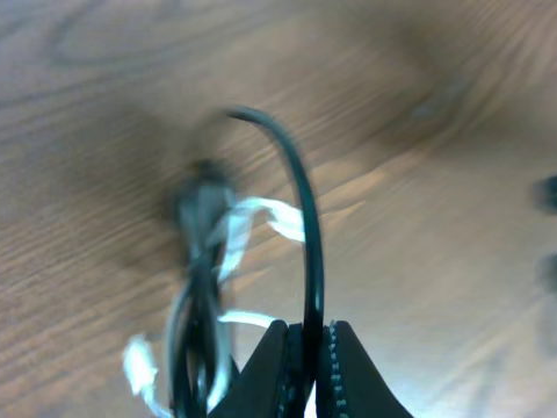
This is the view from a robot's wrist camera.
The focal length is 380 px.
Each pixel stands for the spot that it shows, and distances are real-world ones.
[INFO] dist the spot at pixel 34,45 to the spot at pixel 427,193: 363 mm
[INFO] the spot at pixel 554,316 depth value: 340 mm
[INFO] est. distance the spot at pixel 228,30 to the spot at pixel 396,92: 173 mm
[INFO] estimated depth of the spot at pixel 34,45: 326 mm
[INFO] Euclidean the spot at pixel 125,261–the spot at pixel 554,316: 389 mm
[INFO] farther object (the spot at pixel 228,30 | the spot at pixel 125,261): the spot at pixel 228,30
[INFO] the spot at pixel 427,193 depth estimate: 350 mm
